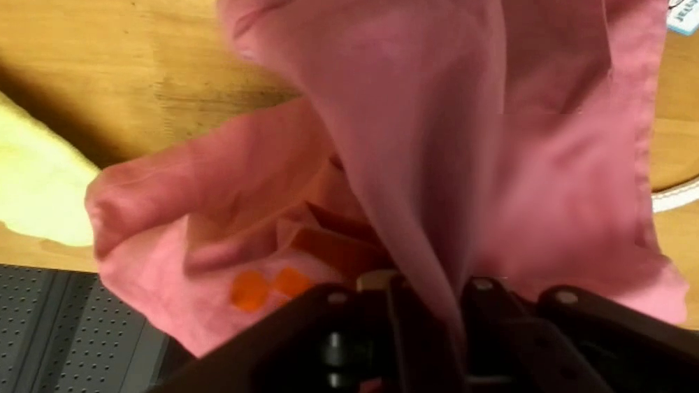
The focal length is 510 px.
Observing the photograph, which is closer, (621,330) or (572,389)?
(572,389)

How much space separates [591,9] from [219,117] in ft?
0.750

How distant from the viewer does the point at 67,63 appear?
1.046 feet

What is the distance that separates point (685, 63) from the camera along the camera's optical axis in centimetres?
30.3

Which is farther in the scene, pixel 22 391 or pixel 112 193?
pixel 22 391

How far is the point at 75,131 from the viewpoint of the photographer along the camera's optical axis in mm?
358

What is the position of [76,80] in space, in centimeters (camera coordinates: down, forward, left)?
(-7.6, 32.8, 18.0)

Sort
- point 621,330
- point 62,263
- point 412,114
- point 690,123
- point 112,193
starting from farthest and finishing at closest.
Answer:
1. point 62,263
2. point 690,123
3. point 112,193
4. point 412,114
5. point 621,330

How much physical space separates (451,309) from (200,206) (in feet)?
0.388

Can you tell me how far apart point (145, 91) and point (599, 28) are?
26.6 centimetres

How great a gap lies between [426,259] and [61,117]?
32.0 centimetres

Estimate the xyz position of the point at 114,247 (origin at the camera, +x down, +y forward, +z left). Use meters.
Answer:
(0.021, 0.203, 0.095)

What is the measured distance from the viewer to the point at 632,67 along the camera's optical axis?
255 mm

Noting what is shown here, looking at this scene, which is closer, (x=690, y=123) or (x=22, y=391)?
(x=690, y=123)

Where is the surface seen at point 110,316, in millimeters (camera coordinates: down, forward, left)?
(260, 1087, 518)

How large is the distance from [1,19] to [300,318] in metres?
0.304

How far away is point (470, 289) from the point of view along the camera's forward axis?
130 mm

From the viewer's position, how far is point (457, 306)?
12.6 cm

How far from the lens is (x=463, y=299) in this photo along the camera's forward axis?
128 millimetres

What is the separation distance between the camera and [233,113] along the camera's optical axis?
344mm

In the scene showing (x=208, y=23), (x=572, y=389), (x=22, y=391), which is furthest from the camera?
(x=22, y=391)

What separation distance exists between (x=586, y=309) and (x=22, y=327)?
3.865 ft

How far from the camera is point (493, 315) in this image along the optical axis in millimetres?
116
